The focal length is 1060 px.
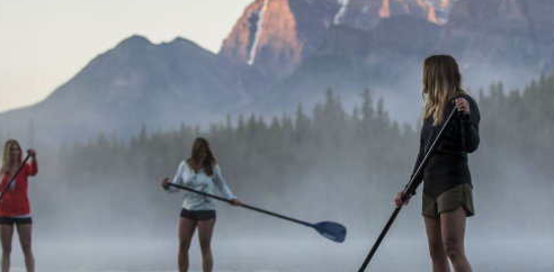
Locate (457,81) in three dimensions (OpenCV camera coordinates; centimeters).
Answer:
(177, -53, 1033)

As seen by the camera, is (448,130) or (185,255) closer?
(448,130)

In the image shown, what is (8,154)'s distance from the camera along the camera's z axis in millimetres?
18946

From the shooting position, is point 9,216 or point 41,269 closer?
point 9,216

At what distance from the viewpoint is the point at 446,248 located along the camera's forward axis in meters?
10.1

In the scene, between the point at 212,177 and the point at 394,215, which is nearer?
the point at 394,215

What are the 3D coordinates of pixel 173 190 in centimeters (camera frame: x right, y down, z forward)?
(-171, 91, 1776)

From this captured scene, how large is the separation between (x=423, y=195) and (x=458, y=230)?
0.57 m

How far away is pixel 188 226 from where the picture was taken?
1825 cm

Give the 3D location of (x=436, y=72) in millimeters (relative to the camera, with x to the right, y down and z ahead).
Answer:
(1561, -623, 10345)

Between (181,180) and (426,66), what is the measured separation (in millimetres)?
8422

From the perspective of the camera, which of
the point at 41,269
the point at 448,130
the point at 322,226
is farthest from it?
the point at 41,269

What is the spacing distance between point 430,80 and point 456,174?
3.27 ft

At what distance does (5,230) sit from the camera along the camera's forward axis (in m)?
18.9

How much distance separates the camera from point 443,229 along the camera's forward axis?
1006cm

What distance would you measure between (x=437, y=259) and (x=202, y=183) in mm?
8098

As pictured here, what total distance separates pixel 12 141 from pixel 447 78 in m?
10.9

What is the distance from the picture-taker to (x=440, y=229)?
33.8 ft

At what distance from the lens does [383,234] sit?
11.2m

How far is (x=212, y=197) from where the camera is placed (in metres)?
17.7

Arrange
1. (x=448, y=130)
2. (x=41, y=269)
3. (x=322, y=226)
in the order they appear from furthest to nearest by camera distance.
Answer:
(x=41, y=269) > (x=322, y=226) > (x=448, y=130)

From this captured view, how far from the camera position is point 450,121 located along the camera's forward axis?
9.99 metres

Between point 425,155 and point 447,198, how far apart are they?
1.75 feet
